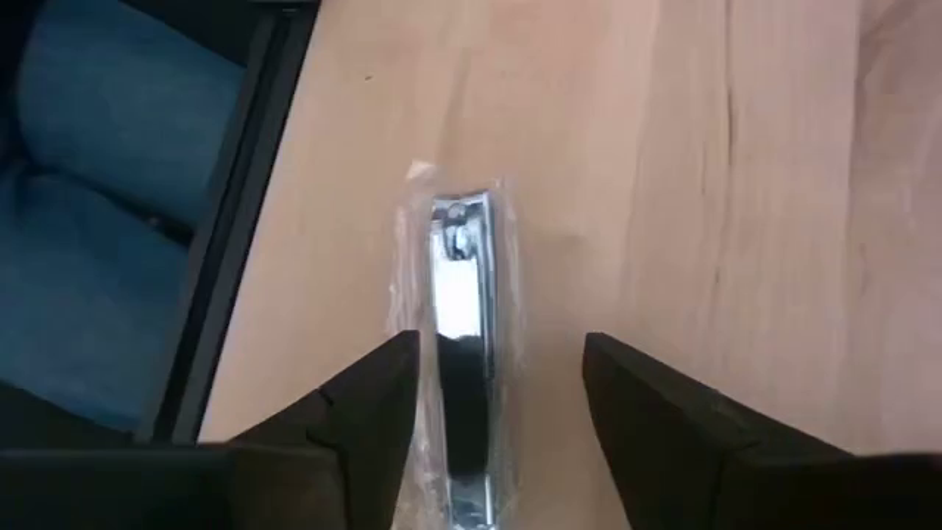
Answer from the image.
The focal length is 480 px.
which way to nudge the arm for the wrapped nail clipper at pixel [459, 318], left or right Left.
